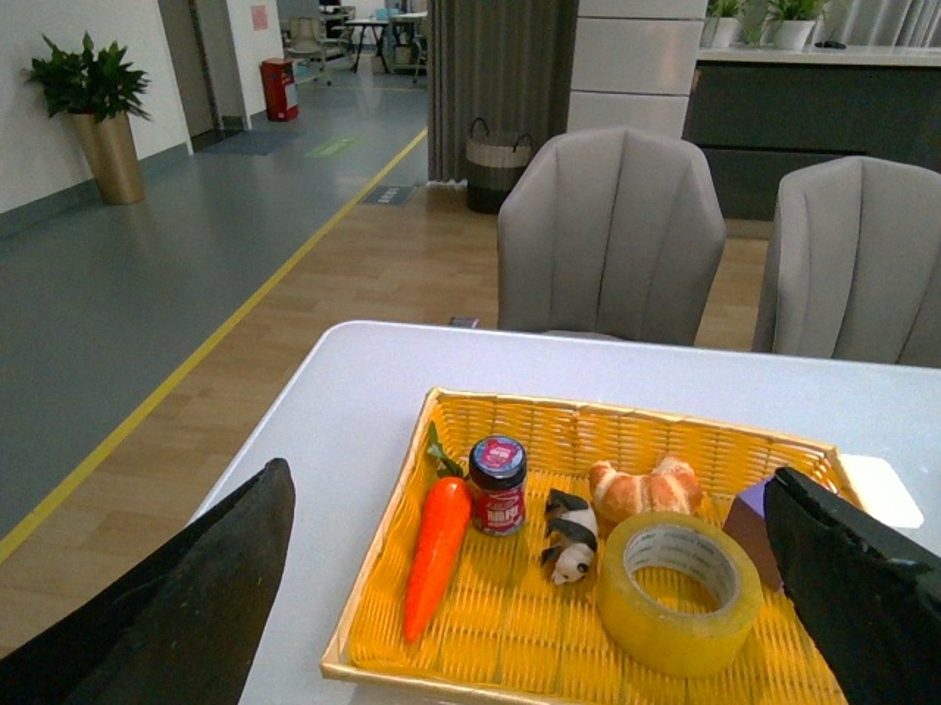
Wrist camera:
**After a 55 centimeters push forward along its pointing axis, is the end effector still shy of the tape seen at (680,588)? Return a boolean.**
false

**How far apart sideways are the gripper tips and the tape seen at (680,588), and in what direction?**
160 millimeters right

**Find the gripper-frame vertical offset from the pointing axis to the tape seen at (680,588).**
322 millimeters down

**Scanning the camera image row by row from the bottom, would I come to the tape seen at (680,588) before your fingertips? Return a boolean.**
true

